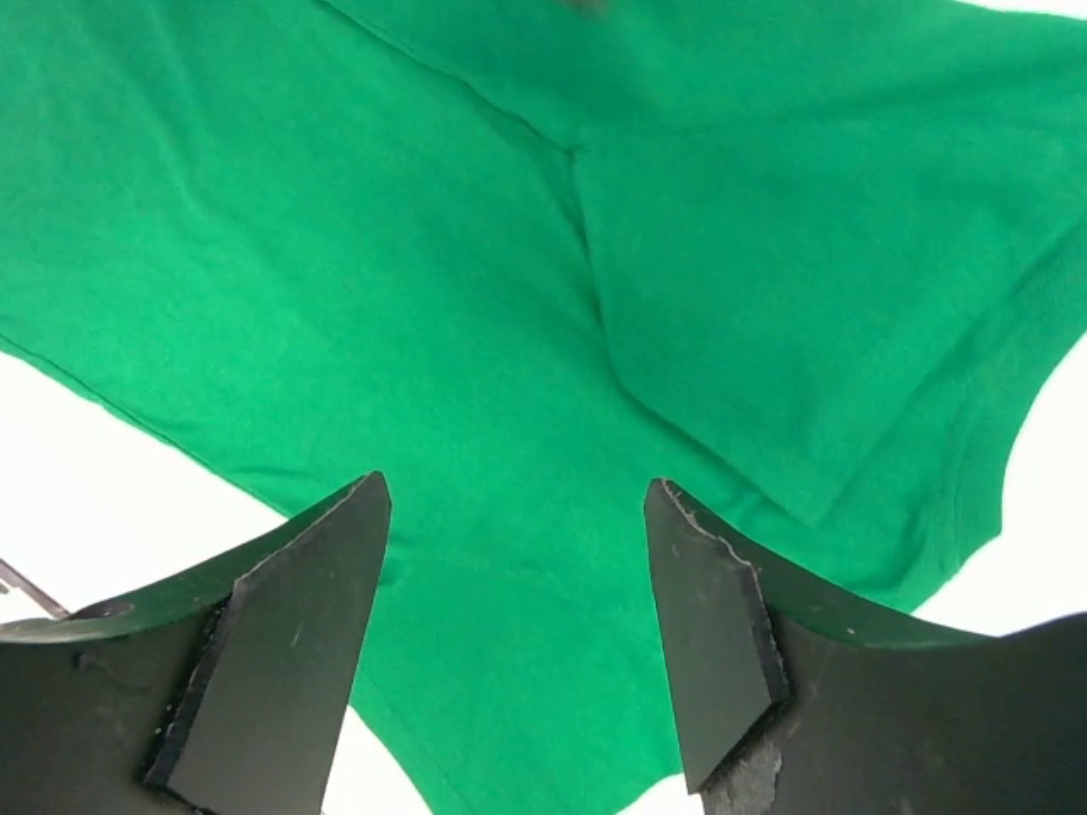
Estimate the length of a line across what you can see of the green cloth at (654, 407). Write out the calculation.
Real size ≈ 45.5 cm
Endpoints: (107, 407), (1028, 407)
Apparent size = 1028 − 107 = 921 px
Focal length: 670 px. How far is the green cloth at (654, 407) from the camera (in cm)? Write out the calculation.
Depth = focal length × real size / apparent size = 670 × 45.5 / 921 = 33.1 cm
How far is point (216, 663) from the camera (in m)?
0.072
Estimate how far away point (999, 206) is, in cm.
25.2
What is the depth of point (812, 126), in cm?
26.4
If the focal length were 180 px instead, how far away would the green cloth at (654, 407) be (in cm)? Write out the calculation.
Depth = focal length × real size / apparent size = 180 × 45.5 / 921 = 8.9 cm
